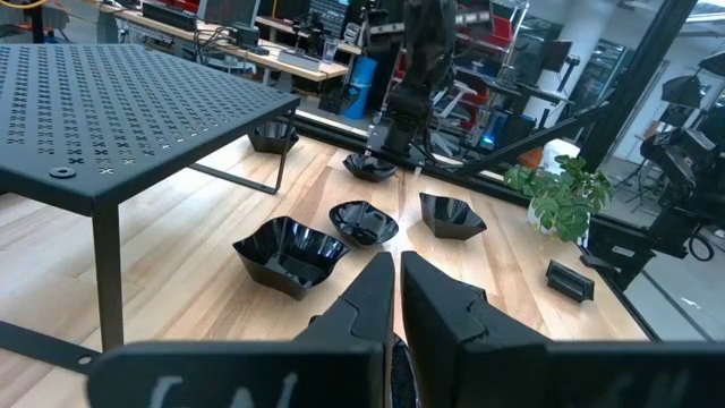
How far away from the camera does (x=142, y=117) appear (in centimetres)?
25.0

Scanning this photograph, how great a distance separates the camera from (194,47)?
1.859 metres

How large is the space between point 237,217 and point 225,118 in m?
0.155

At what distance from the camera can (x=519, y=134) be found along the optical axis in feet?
12.532

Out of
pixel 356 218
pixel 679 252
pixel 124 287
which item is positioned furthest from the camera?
pixel 679 252

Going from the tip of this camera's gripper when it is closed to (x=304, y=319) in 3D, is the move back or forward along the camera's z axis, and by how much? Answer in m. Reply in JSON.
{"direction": "forward", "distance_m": 0.208}

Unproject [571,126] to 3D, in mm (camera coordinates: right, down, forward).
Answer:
(387, -152, 683)

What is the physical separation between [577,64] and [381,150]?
12.862 ft

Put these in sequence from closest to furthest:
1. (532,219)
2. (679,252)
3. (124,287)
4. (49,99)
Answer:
(49,99) < (124,287) < (532,219) < (679,252)

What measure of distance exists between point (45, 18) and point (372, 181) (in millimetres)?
2620

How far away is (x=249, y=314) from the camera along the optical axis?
0.304 m

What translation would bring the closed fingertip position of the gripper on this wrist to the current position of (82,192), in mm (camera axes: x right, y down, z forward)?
(-136, -26, 52)

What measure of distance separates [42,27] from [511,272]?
114.54 inches

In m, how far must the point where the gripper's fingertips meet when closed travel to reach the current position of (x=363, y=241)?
0.315

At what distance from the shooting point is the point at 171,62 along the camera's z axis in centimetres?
40.3

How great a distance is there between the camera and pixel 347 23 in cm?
401.1

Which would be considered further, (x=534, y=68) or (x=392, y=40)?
(x=534, y=68)

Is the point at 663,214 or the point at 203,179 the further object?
the point at 663,214

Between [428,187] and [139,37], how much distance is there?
2.274 m

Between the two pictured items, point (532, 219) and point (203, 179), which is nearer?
point (203, 179)

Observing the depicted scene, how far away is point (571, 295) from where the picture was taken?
1.580 feet

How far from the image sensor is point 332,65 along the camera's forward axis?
2.291 m

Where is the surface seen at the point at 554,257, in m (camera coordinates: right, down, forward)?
(0.300, 0.080, 0.578)

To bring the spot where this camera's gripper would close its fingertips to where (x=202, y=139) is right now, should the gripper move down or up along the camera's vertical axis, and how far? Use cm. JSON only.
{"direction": "up", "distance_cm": 6.5}

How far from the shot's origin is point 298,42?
7.430 ft

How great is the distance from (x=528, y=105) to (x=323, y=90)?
2.693 meters

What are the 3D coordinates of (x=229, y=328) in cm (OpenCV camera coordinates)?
(-10.6, 9.5, 28.6)
